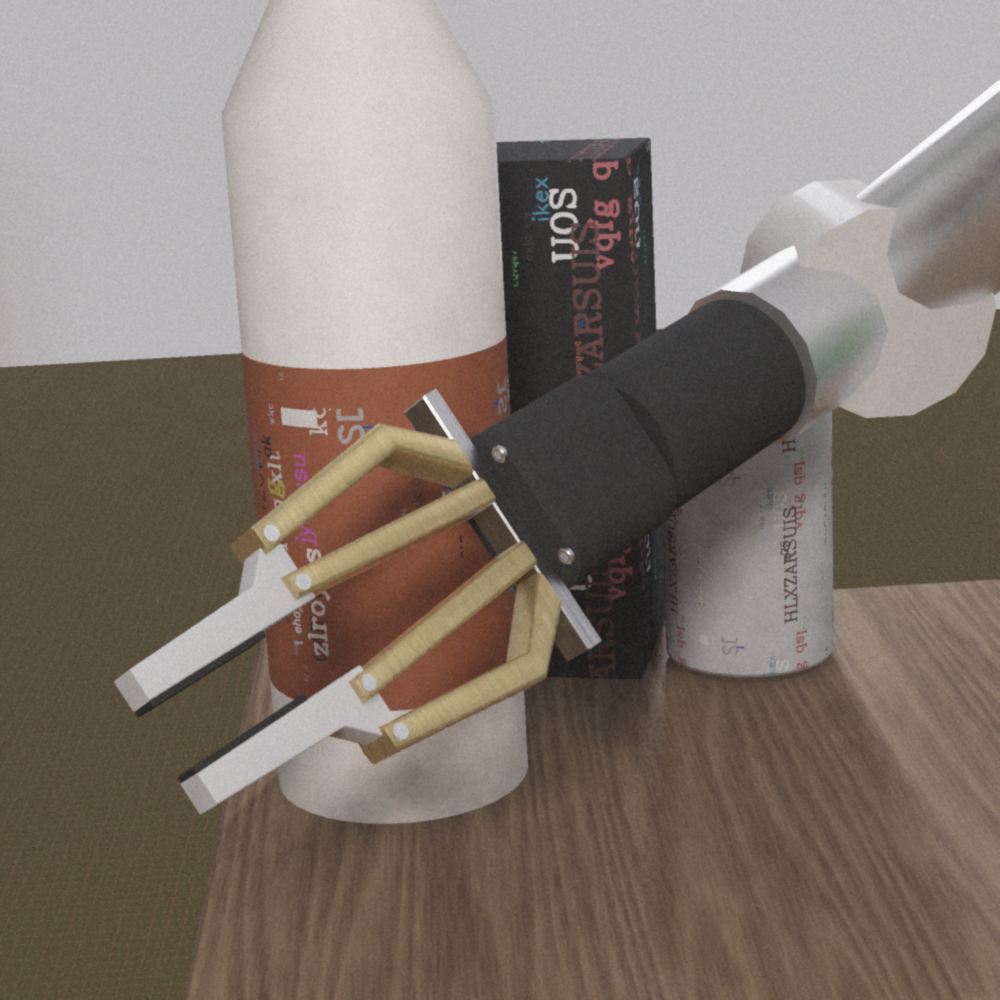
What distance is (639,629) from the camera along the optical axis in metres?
0.80

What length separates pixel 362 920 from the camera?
622 millimetres

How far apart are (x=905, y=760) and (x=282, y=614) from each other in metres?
0.28

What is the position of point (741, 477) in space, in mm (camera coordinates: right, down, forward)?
(90, -8, 768)

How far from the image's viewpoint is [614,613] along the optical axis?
798 mm

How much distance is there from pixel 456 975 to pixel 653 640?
26.9cm

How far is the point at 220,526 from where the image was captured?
3704mm

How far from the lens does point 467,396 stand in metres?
0.66

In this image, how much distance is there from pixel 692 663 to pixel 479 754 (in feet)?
0.45

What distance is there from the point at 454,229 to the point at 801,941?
0.788 ft

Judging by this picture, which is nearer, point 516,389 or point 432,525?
point 432,525

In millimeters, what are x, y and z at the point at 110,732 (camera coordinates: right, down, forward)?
(-523, 312, 2770)

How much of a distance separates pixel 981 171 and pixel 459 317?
169mm

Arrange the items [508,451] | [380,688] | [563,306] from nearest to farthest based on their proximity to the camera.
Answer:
[380,688]
[508,451]
[563,306]

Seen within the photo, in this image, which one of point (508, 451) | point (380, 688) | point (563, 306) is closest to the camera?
point (380, 688)

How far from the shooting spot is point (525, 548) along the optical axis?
0.58 metres

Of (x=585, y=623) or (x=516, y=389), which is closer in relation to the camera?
(x=585, y=623)

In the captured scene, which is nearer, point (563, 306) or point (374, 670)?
point (374, 670)

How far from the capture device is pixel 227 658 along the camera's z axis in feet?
1.69

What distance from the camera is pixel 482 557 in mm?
677

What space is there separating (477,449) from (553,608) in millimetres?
50

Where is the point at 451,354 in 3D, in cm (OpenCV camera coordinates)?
(-1.5, -4.6, 65.3)

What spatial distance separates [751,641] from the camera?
2.578 feet
